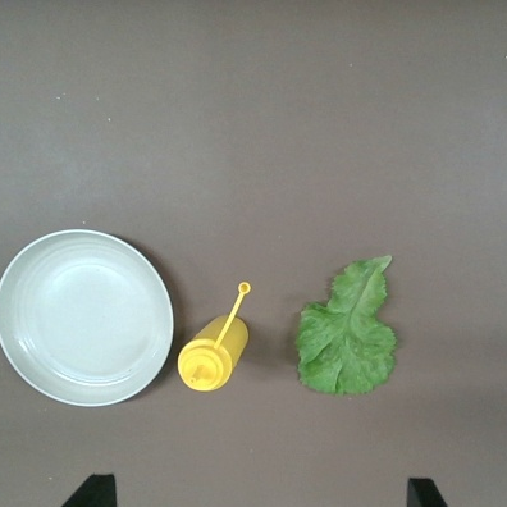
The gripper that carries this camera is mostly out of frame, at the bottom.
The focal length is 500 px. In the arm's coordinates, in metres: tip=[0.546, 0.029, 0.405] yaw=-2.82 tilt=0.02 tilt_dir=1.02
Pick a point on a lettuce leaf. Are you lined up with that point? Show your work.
Lettuce leaf: at (345, 346)
Where the gripper would land: (290, 316)
Error right in the image ~ 0.061 m
Error up in the image ~ -0.031 m
Image right, in the arm's axes = (cos(yaw), sin(yaw)) = (cos(-2.82), sin(-2.82)) = (-0.949, -0.316)
Image up, in the arm's axes = (-sin(yaw), cos(yaw)) = (0.316, -0.949)
Move = error right * image right + error up * image up = 0.061 * (-0.949, -0.316) + (-0.031) * (0.316, -0.949) = (-0.068, 0.010) m
New position = tip + move = (0.546, 0.029) + (-0.068, 0.010) = (0.478, 0.039) m
Length of the move = sqrt((-0.068)**2 + 0.010**2) = 0.069 m
Lined up (within 0.02 m)? 0.069 >= 0.02, so no
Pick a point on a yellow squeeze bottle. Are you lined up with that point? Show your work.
Yellow squeeze bottle: at (209, 359)
Where the gripper would land: (290, 316)
Error right in the image ~ -0.065 m
Error up in the image ~ -0.013 m
Image right, in the arm's axes = (cos(yaw), sin(yaw)) = (cos(-2.82), sin(-2.82)) = (-0.949, -0.316)
Image up, in the arm's axes = (-sin(yaw), cos(yaw)) = (0.316, -0.949)
Move = error right * image right + error up * image up = -0.065 * (-0.949, -0.316) + (-0.013) * (0.316, -0.949) = (0.058, 0.033) m
New position = tip + move = (0.546, 0.029) + (0.058, 0.033) = (0.604, 0.062) m
Length of the move = sqrt(0.058**2 + 0.033**2) = 0.067 m
Lined up (within 0.02 m)? 0.067 >= 0.02, so no
